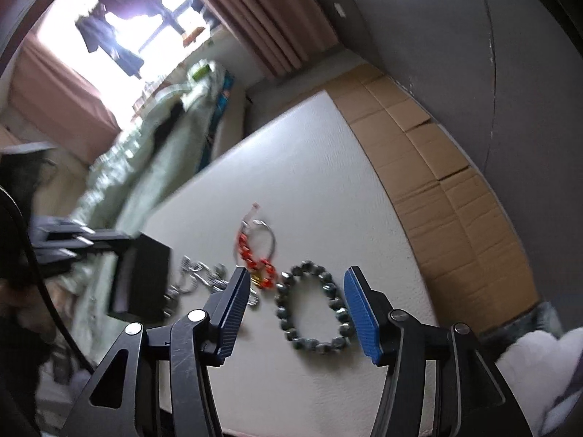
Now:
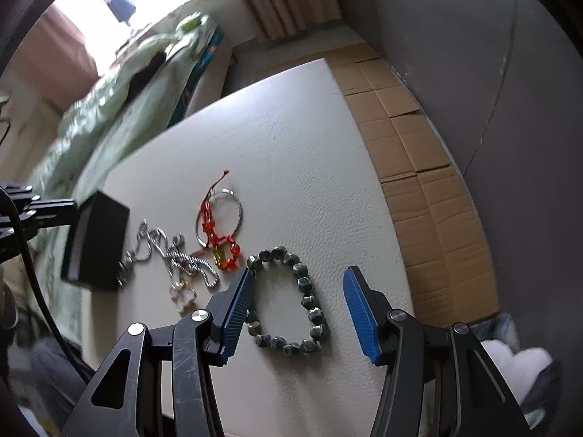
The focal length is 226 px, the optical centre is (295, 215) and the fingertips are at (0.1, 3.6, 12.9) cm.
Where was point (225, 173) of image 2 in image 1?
[254, 206]
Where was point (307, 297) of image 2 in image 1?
[333, 299]
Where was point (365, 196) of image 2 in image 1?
[376, 207]
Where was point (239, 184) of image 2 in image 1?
[268, 214]
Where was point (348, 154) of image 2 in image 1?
[359, 175]
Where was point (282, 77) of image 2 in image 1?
[293, 113]
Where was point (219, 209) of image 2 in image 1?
[254, 239]
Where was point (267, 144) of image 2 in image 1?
[288, 176]
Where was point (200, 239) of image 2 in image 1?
[239, 266]
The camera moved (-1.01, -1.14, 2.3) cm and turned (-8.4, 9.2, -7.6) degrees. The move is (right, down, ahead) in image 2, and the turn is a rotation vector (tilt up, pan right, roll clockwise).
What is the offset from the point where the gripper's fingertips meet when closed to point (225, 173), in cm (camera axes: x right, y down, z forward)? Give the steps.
Match in image 1: (254, 206)
Lens distortion: too large to triangulate
Depth by eye ~ 19.4 cm
Right of the camera ~ -6.3 cm
Down from the camera ~ -3.8 cm
From the fingertips = (right, down, depth) - fingertips = (-6.3, -3.8, 19.4) - (0.1, 3.6, 12.9) = (-6.4, -7.4, 6.5) cm
Between the fingers? no
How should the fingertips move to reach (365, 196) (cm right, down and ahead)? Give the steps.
Match in image 1: (376, 207)
Lens distortion: too large to triangulate
Depth by eye ~ 13.9 cm
Right of the camera ~ 4.5 cm
Down from the camera ~ -1.2 cm
From the fingertips = (right, down, depth) - fingertips = (4.5, -1.2, 13.9) - (0.1, 3.6, 12.9) = (4.4, -4.8, 1.0) cm
Between the fingers? no
